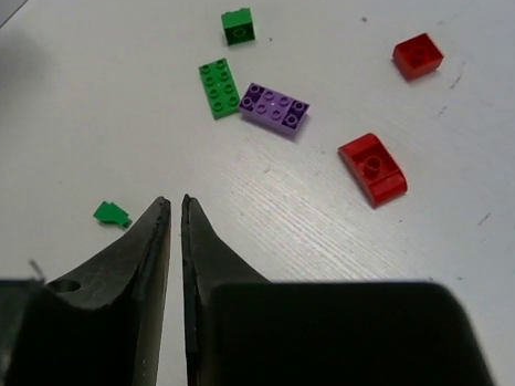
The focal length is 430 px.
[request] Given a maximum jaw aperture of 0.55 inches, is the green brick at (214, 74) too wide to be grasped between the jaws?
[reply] Yes.
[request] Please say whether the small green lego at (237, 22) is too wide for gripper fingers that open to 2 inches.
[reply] No.
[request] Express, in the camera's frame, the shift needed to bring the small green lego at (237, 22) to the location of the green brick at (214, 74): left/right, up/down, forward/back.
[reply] Left: 0.9 inches, down: 2.1 inches and forward: 0.3 inches.
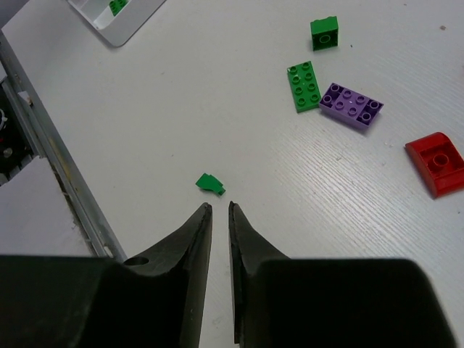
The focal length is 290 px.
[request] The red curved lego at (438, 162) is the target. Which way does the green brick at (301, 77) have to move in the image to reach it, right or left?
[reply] Right.
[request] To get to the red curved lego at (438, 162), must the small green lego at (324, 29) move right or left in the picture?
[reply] Right.
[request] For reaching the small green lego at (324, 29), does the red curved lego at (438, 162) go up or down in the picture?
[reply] Up.
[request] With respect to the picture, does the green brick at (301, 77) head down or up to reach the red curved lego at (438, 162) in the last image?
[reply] Down.
